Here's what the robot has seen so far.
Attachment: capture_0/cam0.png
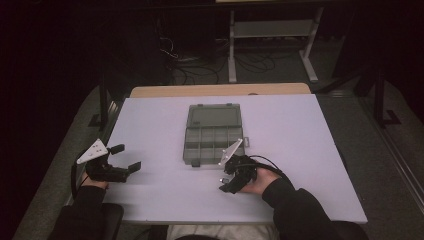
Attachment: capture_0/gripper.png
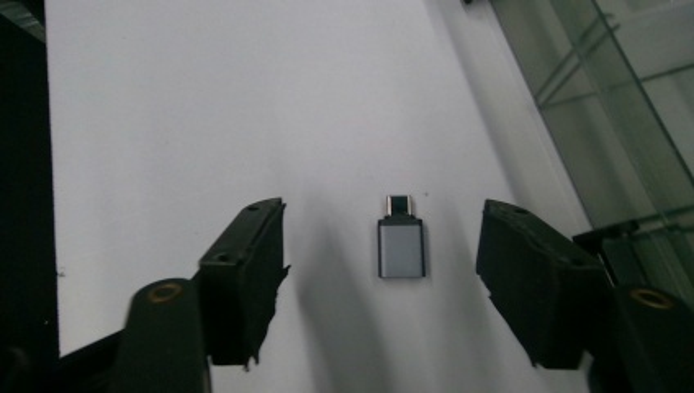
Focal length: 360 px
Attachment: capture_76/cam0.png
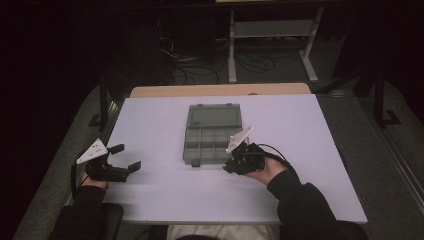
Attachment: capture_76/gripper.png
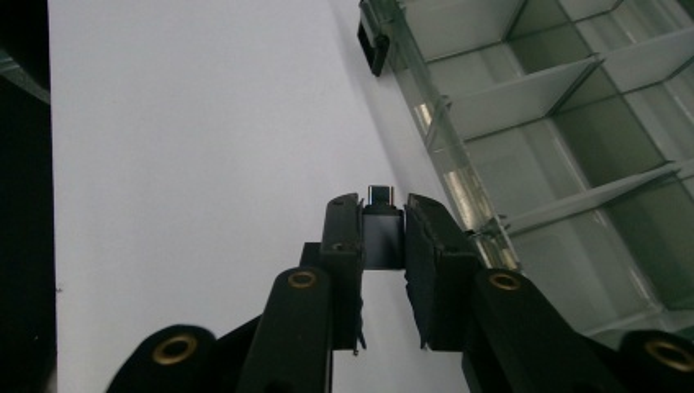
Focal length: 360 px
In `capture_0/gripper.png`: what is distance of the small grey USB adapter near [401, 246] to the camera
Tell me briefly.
11.1 cm or so.

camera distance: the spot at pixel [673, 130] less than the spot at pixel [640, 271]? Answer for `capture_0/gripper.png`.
nope

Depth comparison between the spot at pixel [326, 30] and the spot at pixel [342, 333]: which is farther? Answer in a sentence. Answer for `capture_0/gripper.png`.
The more distant is the spot at pixel [326, 30].

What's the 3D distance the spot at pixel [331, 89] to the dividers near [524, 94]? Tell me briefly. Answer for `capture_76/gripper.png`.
About 9.1 cm.

